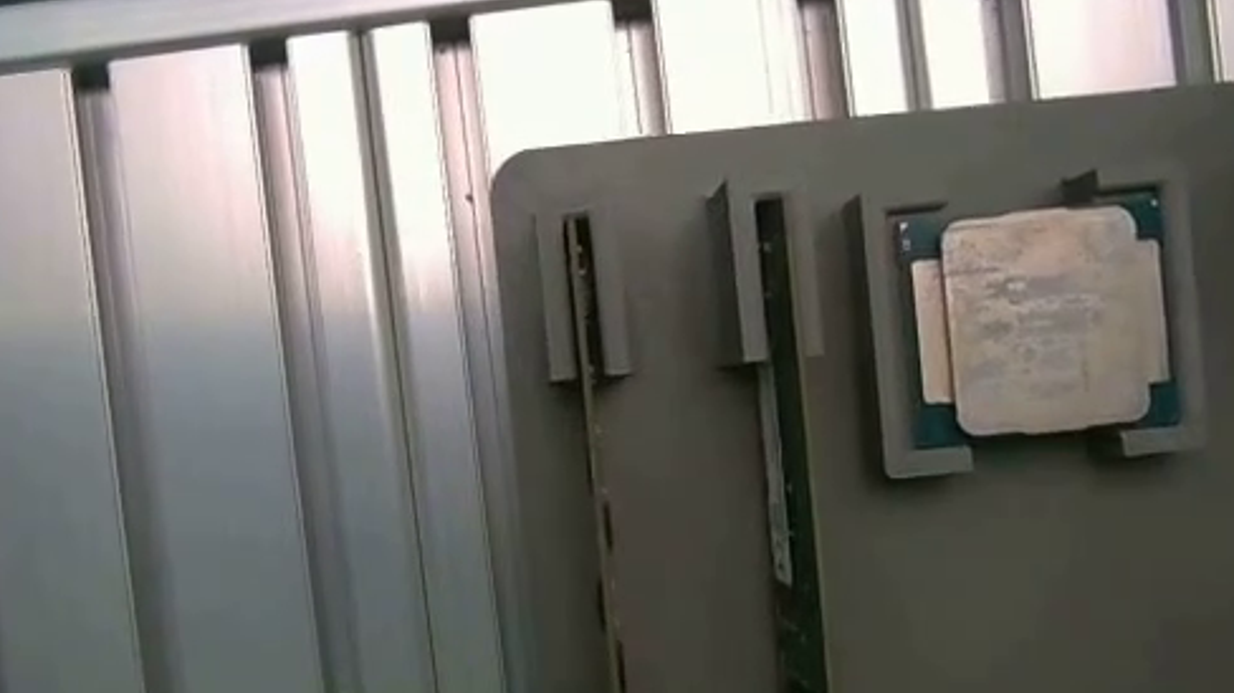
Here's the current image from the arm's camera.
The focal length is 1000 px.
true width of the processor chip = 0.040 meters
depth to the grey holder tray = 0.209 meters
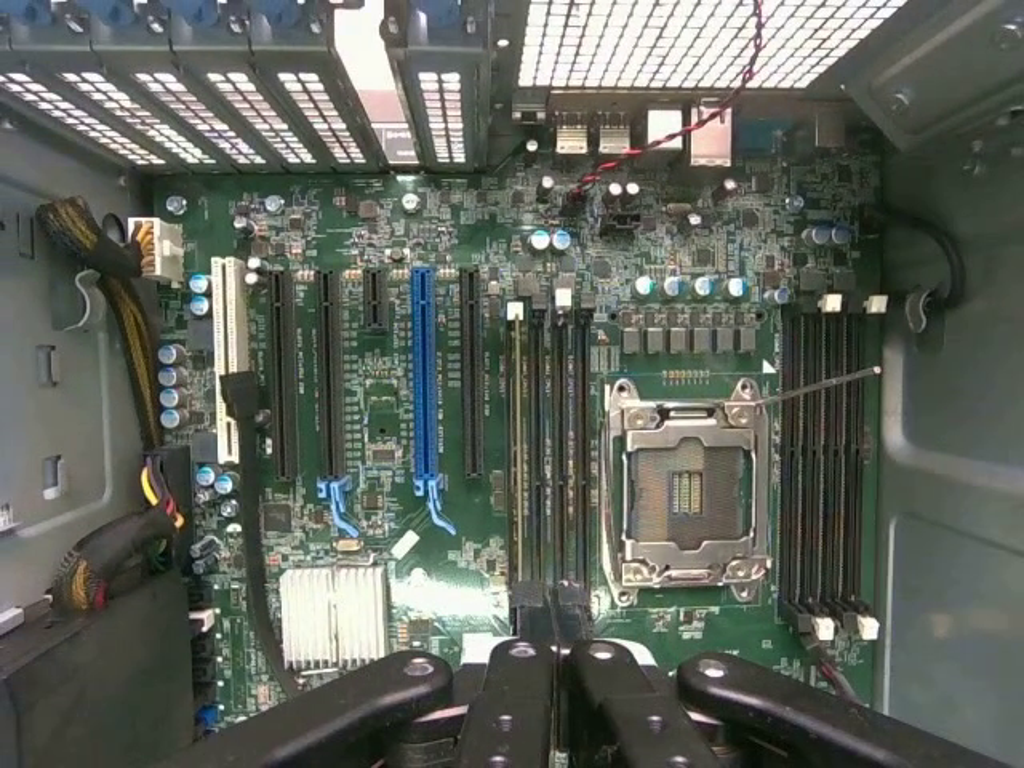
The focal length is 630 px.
true width of the finned silver heatsink = 0.046 meters
depth to the finned silver heatsink = 0.274 meters
